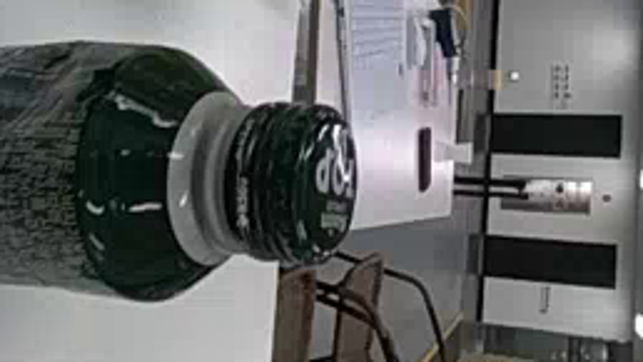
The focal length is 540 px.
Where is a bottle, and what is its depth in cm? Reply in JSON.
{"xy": [113, 176], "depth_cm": 11.0}
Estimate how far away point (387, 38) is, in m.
0.990
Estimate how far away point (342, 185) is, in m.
0.129
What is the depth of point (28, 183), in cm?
11.1
